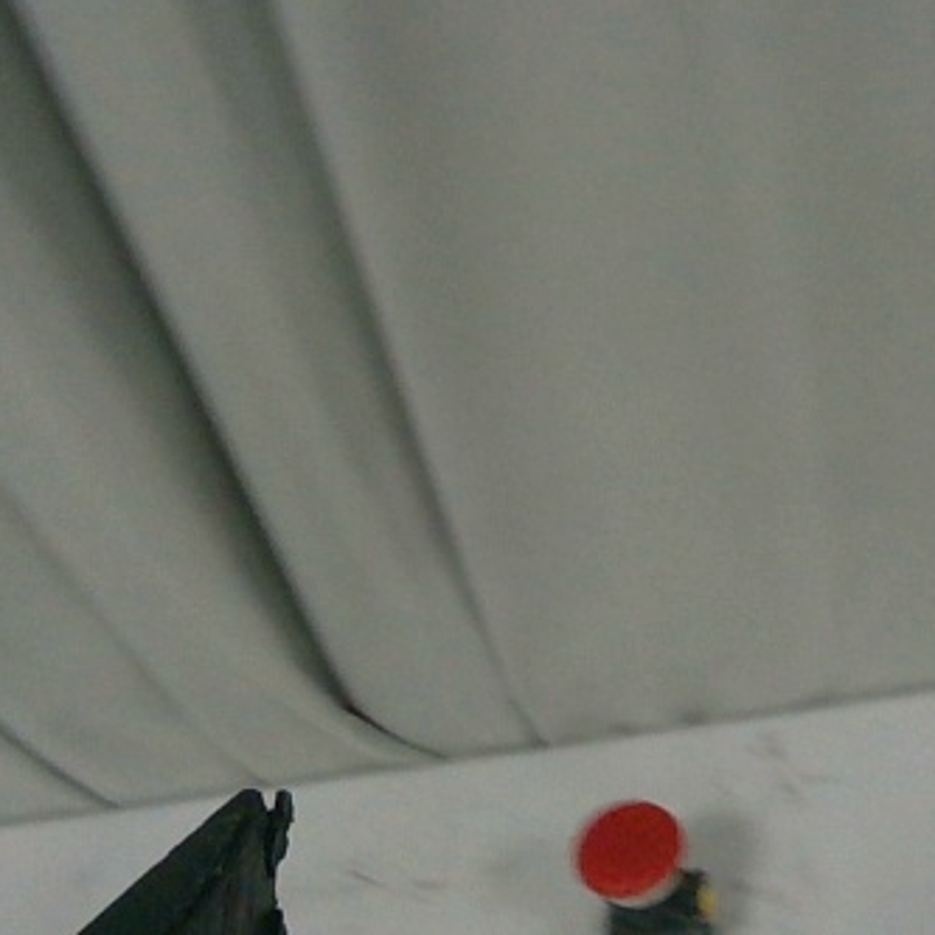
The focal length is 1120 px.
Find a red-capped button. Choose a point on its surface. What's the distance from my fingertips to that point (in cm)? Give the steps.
Where the fingertips would meet: at (688, 795), depth: about 10.0 cm
Red-capped button: at (633, 846), depth: about 37.0 cm
Ahead = object depth - fingertip depth = 37.0 - 10.0 = 27.0 cm
Right of the fingertips: about 0.3 cm
Down from the fingertips: about 7.7 cm
Total distance = sqrt(ahead^2 + right^2 + down^2) = sqrt(27.0^2 + 0.3^2 + 7.7^2) = 28.1 cm
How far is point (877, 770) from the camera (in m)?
0.46
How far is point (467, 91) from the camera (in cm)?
29.7
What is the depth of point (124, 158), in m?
0.30
